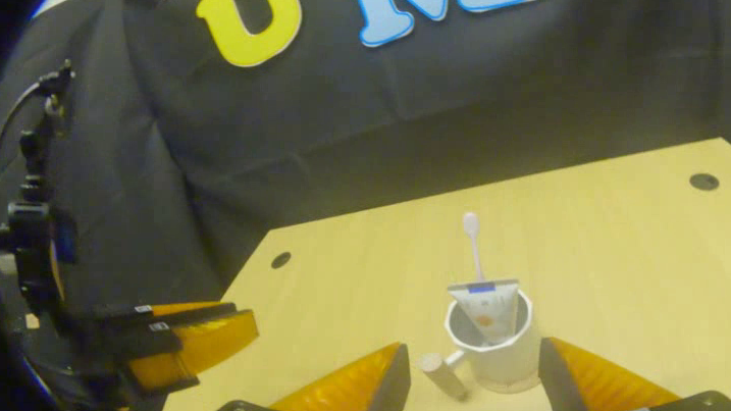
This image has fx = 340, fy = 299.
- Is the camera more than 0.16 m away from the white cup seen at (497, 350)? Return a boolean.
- true
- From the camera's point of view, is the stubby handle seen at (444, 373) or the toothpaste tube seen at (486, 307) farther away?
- the stubby handle
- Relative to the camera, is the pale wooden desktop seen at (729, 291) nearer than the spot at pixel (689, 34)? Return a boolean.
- true
